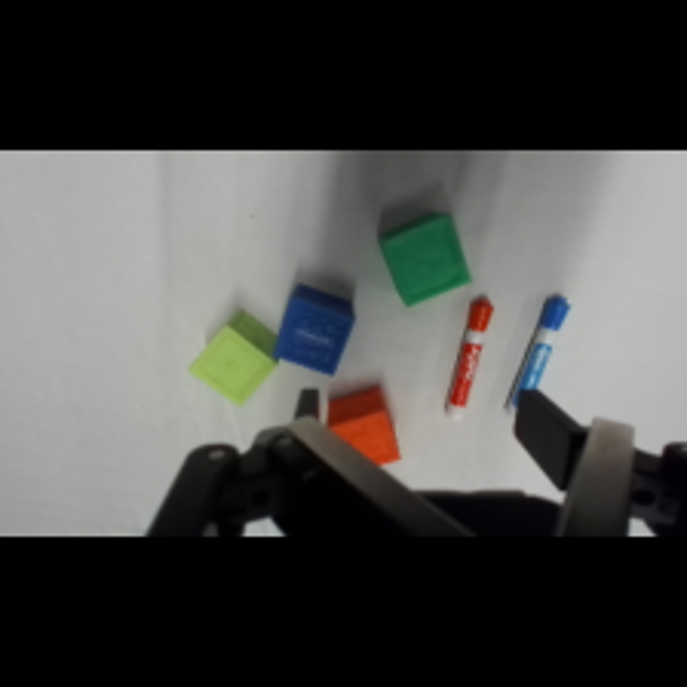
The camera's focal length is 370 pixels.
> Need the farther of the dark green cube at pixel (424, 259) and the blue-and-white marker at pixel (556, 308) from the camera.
the blue-and-white marker
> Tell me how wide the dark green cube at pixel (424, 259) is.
2.2 in
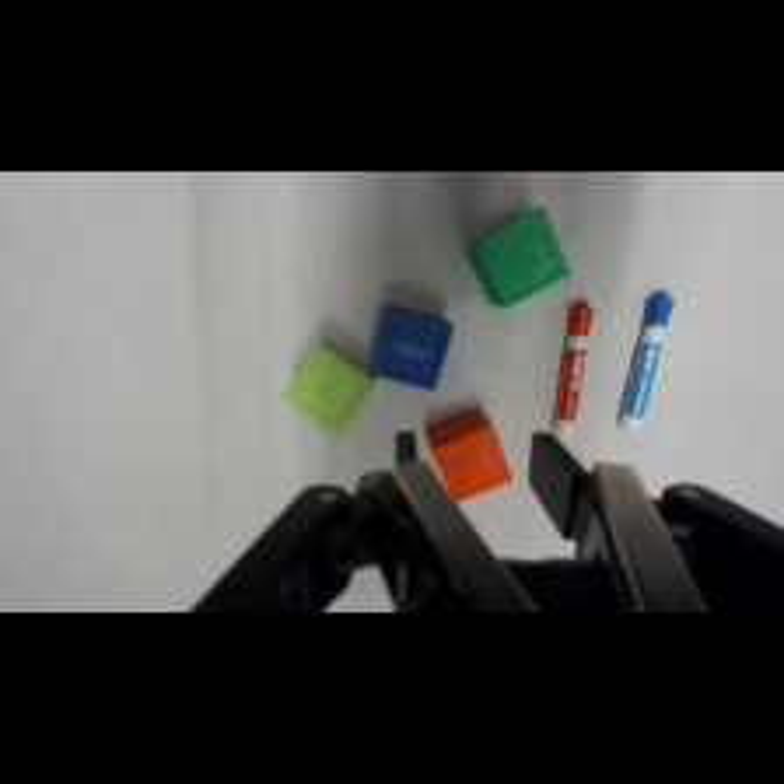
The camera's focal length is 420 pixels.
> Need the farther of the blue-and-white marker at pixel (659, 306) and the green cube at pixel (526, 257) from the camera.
the blue-and-white marker
